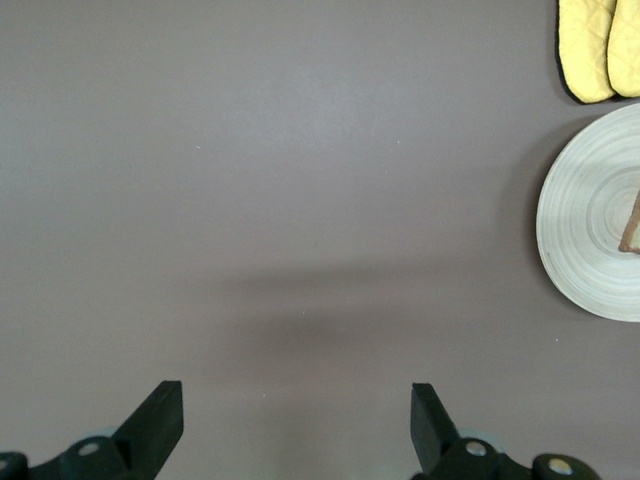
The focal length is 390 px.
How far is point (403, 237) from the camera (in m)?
0.556
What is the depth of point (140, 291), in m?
0.572
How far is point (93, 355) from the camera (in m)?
0.590
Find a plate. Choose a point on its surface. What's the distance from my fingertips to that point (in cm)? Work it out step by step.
Where the fingertips would meet: pixel (298, 390), depth ≈ 16.4 cm
Plate: pixel (592, 184), depth ≈ 52.9 cm
Forward = object depth - fingertip depth = 52.9 - 16.4 = 36.5 cm
Right of the fingertips ≈ 38.1 cm
Down from the fingertips ≈ -14.5 cm
Distance = sqrt(forward^2 + right^2 + down^2) = sqrt(36.5^2 + 38.1^2 + (-14.5)^2) = 54.7 cm
